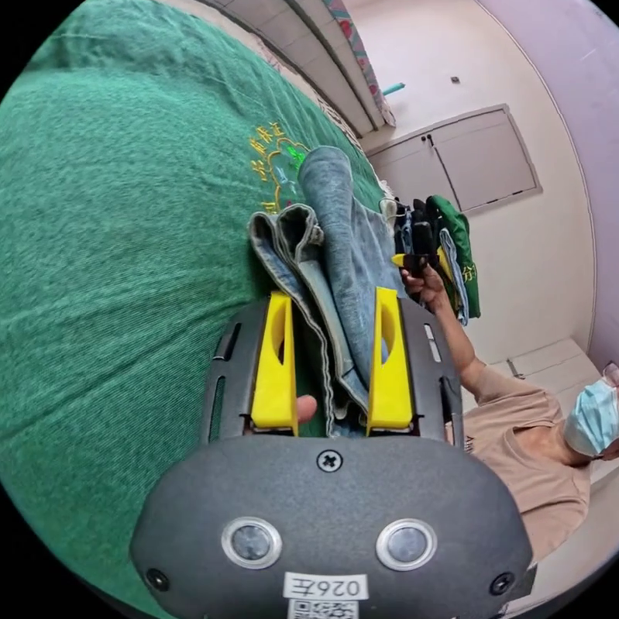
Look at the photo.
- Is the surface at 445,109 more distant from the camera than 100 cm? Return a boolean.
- True
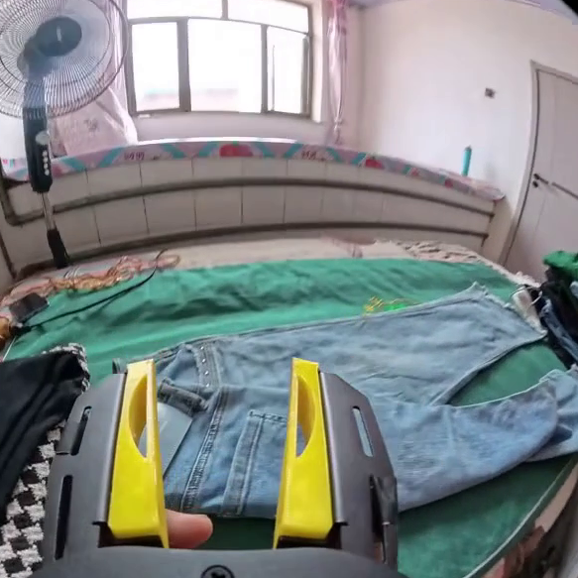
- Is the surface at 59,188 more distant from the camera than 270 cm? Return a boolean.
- False
